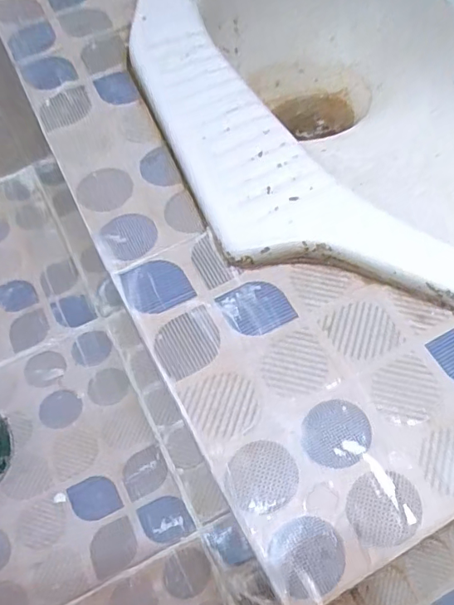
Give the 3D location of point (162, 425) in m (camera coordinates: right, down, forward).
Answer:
(-0.063, 0.125, 0.499)

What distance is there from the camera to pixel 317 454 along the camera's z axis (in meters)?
0.28

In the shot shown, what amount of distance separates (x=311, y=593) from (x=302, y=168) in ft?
0.91

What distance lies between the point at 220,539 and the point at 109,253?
26.7 cm

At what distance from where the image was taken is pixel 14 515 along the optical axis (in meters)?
0.47

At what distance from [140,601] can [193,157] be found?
37.0cm

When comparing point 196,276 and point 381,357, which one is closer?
point 381,357

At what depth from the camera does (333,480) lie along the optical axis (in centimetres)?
26.8

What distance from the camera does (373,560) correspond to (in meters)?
0.24

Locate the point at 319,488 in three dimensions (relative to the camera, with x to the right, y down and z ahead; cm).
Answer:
(5.3, 10.6, 26.7)

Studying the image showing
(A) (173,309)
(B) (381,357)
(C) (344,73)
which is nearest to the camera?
(B) (381,357)

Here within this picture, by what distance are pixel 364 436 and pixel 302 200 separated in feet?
0.55

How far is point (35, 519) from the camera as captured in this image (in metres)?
0.47

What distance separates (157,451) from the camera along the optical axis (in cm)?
48.6

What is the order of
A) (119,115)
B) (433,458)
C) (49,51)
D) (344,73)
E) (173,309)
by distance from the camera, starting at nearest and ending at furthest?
(433,458), (173,309), (119,115), (49,51), (344,73)

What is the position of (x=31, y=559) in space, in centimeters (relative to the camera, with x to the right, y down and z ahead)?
(-17.4, 23.4, 45.0)

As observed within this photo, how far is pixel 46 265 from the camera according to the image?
62.4 cm

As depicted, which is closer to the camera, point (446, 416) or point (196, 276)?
point (446, 416)

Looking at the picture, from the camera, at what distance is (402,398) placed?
0.933 ft

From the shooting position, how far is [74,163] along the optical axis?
420 millimetres

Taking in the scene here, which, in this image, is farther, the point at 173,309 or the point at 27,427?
the point at 27,427

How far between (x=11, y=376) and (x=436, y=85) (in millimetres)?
514

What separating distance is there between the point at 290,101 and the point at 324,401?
417 millimetres
